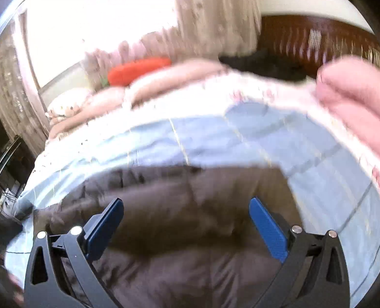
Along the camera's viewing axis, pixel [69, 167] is 0.426 m out.
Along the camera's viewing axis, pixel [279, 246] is 0.060 m out.
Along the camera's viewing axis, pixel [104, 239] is 0.070 m out.
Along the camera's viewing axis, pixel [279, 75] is 0.654 m out.
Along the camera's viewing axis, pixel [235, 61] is 0.815 m out.
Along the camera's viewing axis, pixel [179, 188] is 0.193 m out.
